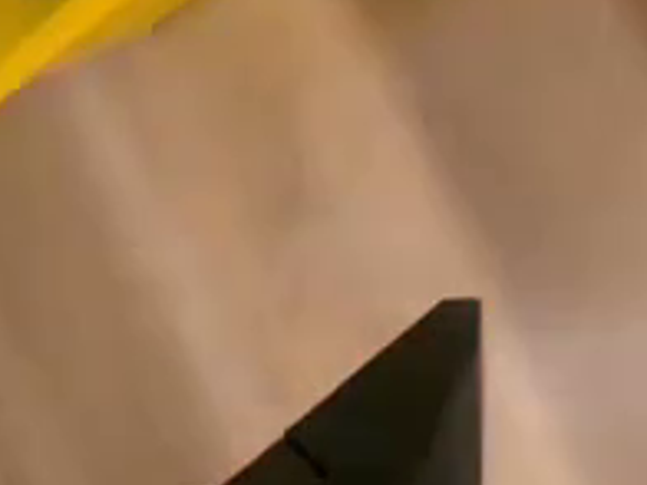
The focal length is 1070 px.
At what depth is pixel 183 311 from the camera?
0.21 metres

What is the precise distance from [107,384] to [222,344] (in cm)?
2.5

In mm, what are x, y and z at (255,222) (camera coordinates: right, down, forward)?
(-11, -4, 201)

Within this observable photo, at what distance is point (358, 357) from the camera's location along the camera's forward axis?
0.649 feet

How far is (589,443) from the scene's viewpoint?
18.6 cm

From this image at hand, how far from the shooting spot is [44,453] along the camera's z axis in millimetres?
222

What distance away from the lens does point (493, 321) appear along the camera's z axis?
0.19 m

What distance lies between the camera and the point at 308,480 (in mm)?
70

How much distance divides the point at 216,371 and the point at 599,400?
7.1 centimetres

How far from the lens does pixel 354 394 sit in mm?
84

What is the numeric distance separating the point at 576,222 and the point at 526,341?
2.3cm

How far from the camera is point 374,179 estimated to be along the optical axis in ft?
0.63

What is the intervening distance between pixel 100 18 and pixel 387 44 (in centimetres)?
6.2

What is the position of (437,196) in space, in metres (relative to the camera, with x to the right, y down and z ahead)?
(0.021, -0.008, 0.188)

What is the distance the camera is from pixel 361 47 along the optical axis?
0.619ft

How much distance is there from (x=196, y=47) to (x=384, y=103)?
3.7cm

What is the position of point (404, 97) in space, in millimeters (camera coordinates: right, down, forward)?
(15, -26, 188)

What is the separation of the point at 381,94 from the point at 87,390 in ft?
0.27
